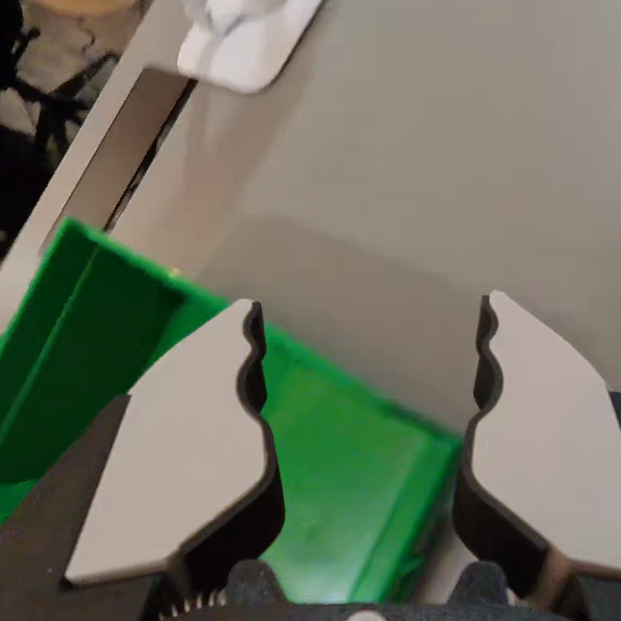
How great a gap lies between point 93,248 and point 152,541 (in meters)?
0.32

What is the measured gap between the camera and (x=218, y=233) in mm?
408

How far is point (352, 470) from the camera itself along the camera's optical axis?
26.6 centimetres

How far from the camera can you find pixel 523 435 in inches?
2.90

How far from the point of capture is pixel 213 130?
1.495 feet

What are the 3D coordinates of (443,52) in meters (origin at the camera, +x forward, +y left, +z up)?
(0.323, -0.100, 0.185)

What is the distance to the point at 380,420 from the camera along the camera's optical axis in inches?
10.41

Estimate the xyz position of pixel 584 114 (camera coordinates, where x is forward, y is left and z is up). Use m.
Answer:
(0.248, -0.163, 0.115)

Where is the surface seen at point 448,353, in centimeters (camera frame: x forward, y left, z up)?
(25.4, -8.4, -2.6)

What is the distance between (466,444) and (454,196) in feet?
0.79

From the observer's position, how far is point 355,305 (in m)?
0.30

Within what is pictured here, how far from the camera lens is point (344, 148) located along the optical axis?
351 mm

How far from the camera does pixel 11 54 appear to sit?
1836 millimetres

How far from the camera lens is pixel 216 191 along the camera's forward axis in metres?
0.42
